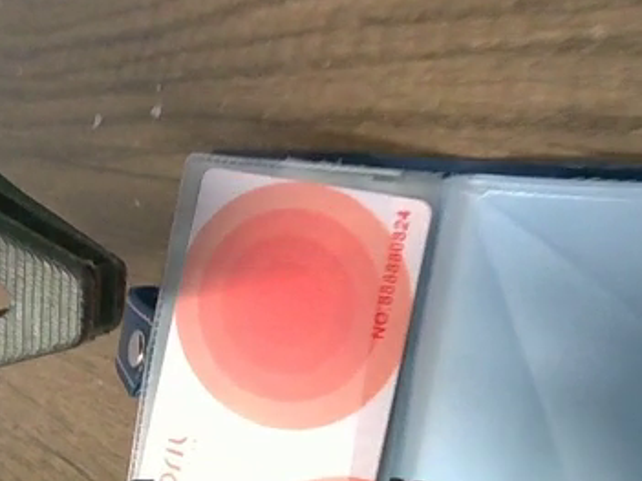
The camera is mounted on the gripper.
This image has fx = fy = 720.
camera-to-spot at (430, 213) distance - 15 cm.
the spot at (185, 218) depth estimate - 17 cm.
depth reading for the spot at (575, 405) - 12 cm.
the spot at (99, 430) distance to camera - 22 cm.
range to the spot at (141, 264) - 22 cm.
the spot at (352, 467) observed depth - 15 cm.
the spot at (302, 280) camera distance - 16 cm.
